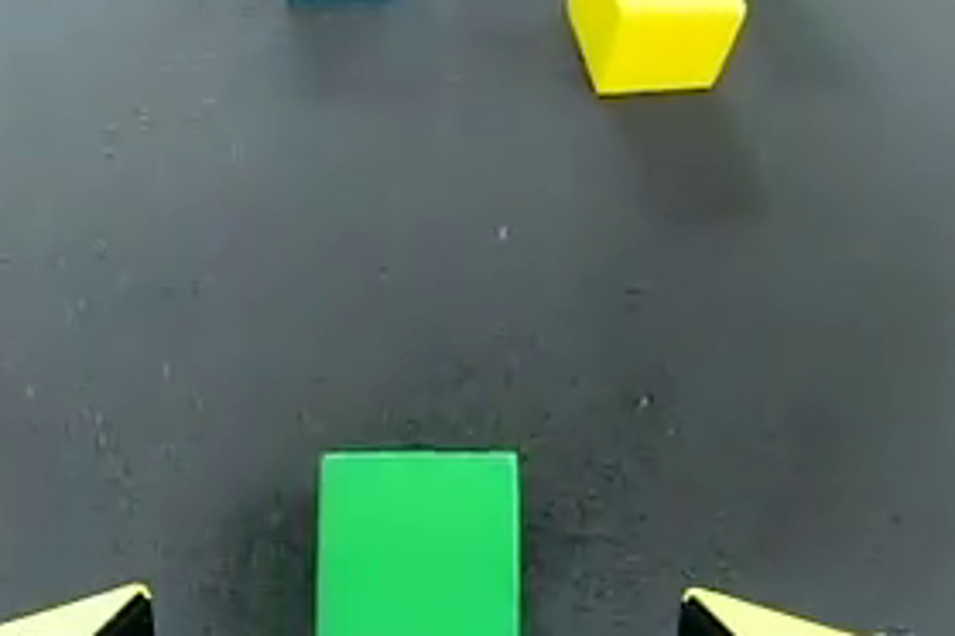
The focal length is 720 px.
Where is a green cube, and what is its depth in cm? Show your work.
Pixel: (415, 524)
Opposite edges: (320, 553), (518, 553)
Apparent size = 518 − 320 = 198 px
Actual size ≈ 3.0 cm
Depth = focal length × actual size ÷ apparent size = 720 × 3.0 ÷ 198 = 10.9 cm
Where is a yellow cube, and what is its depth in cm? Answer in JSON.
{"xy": [658, 5], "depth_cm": 13.5}
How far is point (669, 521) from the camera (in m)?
0.13
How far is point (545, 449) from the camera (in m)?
0.14
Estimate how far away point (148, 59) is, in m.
0.17
